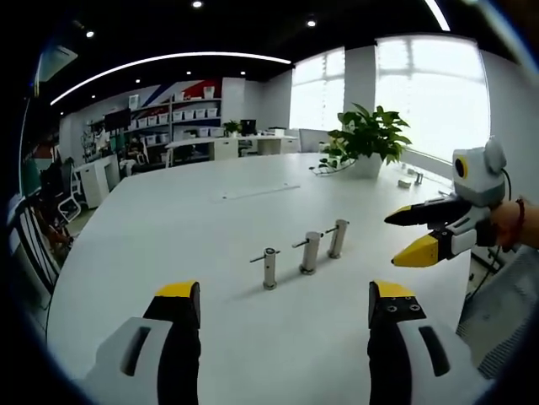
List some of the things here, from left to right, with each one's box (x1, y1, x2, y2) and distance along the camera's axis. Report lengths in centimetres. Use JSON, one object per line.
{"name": "white desk", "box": [165, 135, 300, 167], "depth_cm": 279.5}
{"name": "white storage bin", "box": [183, 110, 195, 120], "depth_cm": 409.2}
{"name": "white storage bin", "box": [199, 128, 210, 138], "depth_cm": 448.5}
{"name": "white storage bin", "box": [204, 86, 215, 99], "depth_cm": 416.7}
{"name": "white storage bin", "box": [207, 108, 218, 118], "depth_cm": 444.6}
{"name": "green potted plant", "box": [224, 120, 242, 138], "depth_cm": 313.9}
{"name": "black monitor", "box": [241, 120, 257, 136], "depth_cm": 357.1}
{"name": "small metal part", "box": [249, 247, 280, 290], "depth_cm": 19.9}
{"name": "small metal part", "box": [292, 231, 323, 275], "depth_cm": 22.6}
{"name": "green potted plant", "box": [318, 104, 411, 178], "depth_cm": 70.3}
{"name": "small metal part", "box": [326, 219, 350, 259], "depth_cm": 26.5}

